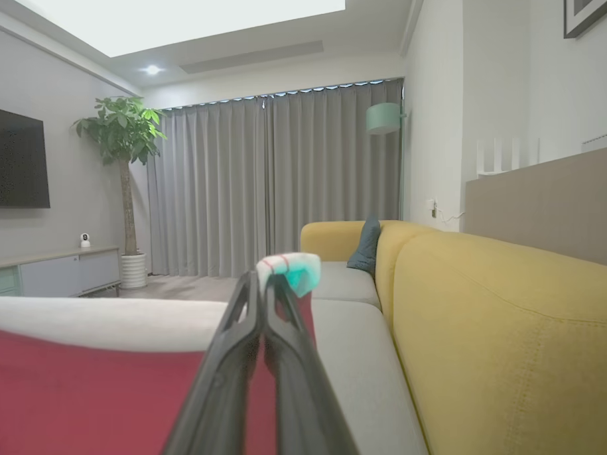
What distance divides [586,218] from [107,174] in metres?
3.737

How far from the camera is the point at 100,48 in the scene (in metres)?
2.935

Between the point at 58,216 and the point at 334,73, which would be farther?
the point at 334,73

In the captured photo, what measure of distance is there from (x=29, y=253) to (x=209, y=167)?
211.4 centimetres

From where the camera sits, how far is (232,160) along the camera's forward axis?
3867mm

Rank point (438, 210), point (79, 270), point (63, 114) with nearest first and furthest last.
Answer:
point (438, 210) < point (79, 270) < point (63, 114)

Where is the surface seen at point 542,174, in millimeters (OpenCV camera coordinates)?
(639, -141, 963)

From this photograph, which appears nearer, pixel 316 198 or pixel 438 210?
pixel 438 210

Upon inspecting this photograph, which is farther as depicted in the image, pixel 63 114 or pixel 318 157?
pixel 318 157

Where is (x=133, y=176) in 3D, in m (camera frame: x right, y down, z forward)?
(-2.008, -0.611, 3.696)

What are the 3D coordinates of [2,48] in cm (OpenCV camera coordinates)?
(-229.8, -139.6, 225.7)

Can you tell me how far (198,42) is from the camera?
10.398 ft

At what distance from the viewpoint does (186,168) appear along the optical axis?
3953 mm

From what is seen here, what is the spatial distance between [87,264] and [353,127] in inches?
116.87

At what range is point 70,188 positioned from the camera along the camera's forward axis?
2807 millimetres

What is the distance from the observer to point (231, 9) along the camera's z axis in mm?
2638

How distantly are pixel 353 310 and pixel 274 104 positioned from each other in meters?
3.041

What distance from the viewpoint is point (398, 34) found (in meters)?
3.338

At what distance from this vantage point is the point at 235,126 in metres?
3.854

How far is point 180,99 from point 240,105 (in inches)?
31.21

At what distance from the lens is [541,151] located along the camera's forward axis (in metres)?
1.494

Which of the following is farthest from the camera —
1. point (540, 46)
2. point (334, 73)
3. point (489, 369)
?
point (334, 73)

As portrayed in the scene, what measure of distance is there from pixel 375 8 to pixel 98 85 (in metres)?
2.766
